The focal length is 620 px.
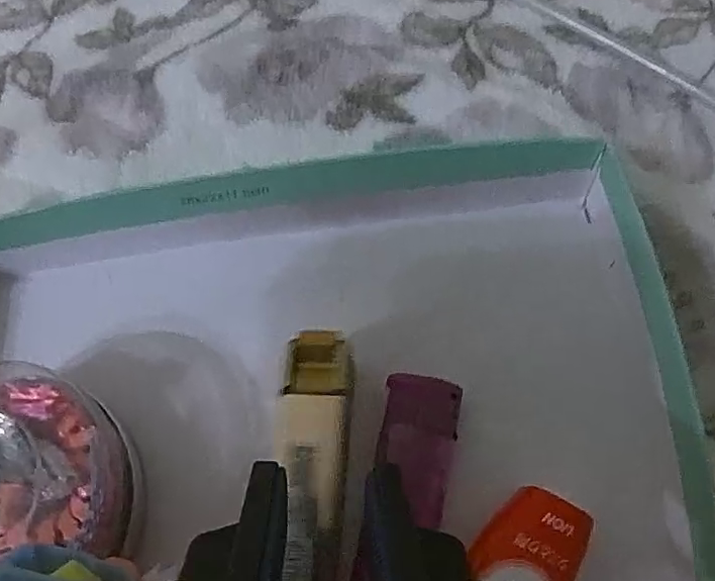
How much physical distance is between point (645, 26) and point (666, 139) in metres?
0.066

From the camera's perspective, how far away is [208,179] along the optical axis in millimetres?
171

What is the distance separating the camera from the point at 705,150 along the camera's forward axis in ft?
0.664

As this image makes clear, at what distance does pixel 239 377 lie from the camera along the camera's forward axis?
17.3 centimetres

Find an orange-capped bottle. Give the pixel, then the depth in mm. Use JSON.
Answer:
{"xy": [534, 546], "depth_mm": 130}

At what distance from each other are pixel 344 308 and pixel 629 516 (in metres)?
0.100

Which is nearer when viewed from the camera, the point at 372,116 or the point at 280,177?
the point at 280,177

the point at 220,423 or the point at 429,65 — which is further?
the point at 429,65

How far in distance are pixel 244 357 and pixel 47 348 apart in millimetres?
67

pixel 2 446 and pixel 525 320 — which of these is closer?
pixel 2 446

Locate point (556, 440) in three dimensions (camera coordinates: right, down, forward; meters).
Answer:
(0.055, 0.040, 0.160)

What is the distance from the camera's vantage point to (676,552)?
0.468 ft

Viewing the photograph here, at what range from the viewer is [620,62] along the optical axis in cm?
22.2

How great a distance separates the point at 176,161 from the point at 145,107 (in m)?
0.033

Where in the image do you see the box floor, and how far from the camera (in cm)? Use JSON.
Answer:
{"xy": [509, 313], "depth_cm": 17.6}

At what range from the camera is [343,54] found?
22.9cm

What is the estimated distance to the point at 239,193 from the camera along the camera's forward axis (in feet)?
0.579

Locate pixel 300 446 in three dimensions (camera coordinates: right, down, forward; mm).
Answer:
(-13, 37, 143)

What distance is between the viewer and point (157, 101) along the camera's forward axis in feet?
0.739

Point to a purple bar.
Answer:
[413,475]

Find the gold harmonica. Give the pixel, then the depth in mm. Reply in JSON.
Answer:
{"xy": [312, 495], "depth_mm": 138}
